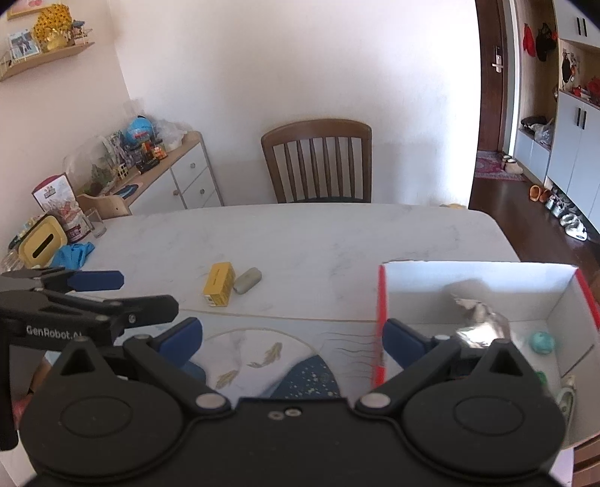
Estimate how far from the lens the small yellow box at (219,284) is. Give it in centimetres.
42.0 centimetres from the camera.
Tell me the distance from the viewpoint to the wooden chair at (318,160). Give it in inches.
Maybe 46.0 inches.
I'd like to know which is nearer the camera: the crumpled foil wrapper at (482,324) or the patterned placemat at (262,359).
The crumpled foil wrapper sits closer.
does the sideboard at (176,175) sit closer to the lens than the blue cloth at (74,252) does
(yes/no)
no
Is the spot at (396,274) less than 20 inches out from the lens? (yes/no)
yes
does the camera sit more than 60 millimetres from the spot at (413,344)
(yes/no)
yes
